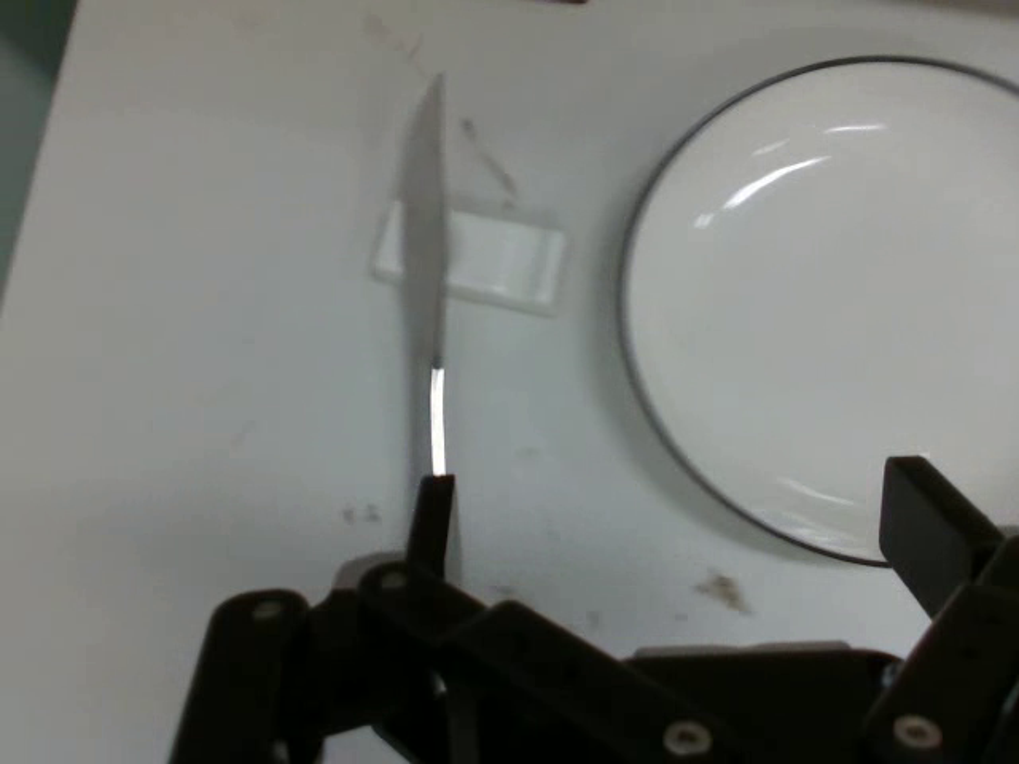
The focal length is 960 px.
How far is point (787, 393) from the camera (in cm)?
35.7
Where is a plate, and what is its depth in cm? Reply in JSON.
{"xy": [828, 304], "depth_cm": 36.2}
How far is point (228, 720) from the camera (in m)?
0.10
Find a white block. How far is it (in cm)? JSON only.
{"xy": [486, 263], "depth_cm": 37.4}
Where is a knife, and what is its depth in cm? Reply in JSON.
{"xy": [427, 311], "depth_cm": 38.8}
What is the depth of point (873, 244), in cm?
36.3
